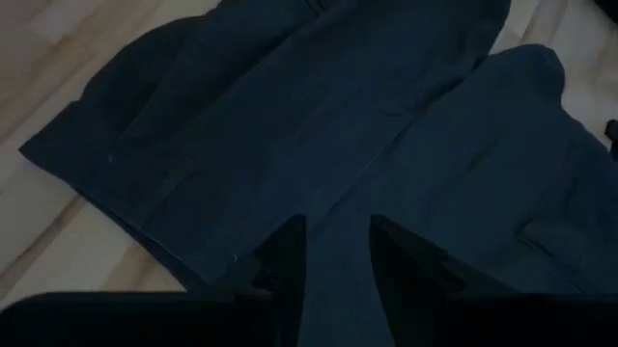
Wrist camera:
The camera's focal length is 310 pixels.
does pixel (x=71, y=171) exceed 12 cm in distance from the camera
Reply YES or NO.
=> YES
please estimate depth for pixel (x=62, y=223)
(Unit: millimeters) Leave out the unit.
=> 228
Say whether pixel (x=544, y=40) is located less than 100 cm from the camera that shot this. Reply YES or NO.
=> YES
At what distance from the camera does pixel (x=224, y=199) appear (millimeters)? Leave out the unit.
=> 251
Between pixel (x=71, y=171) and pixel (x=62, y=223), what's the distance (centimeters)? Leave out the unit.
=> 4
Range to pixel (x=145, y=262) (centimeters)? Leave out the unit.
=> 24
